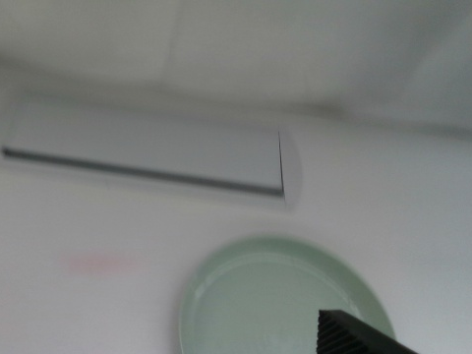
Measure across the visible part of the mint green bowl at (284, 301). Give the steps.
True span ≈ 17.2 cm
Edge pixels: (182, 295), (375, 295)
Apparent span = 375 - 182 = 193 px
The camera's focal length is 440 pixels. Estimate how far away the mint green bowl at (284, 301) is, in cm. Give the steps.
Distance from the camera = focal length × true span / apparent span = 440 × 17.2 / 193 = 39.2 cm
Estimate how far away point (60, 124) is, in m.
0.50
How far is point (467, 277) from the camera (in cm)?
42.4
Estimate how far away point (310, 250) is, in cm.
41.9
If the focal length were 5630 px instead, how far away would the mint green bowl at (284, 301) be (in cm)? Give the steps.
Distance from the camera = focal length × true span / apparent span = 5630 × 17.2 / 193 = 501.7 cm
